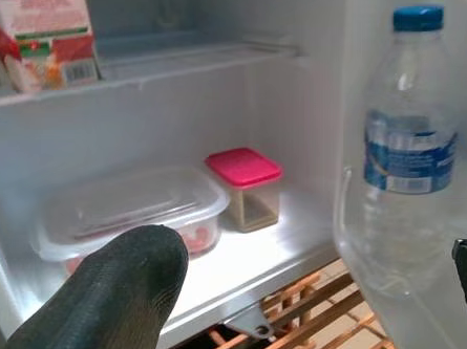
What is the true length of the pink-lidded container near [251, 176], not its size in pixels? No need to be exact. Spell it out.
Ten centimetres

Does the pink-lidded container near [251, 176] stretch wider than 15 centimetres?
No

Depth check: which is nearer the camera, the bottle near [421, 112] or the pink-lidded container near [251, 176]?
The bottle

